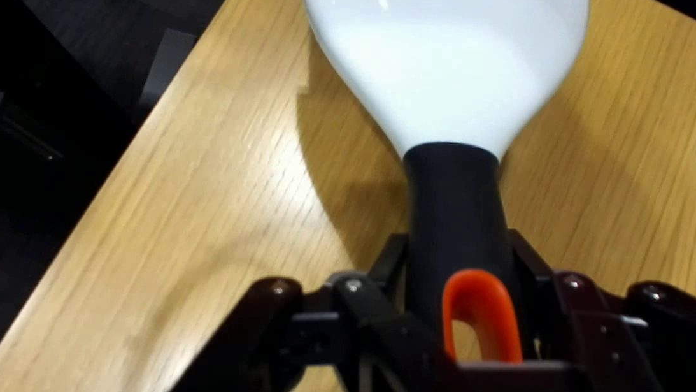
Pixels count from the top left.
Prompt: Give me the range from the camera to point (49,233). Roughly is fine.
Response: Roughly 101 centimetres

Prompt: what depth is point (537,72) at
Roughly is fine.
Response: Roughly 19 centimetres

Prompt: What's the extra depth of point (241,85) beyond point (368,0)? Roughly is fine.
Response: Roughly 12 centimetres

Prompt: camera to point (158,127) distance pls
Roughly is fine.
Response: Roughly 31 centimetres

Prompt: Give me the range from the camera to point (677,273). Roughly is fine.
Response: Roughly 32 centimetres

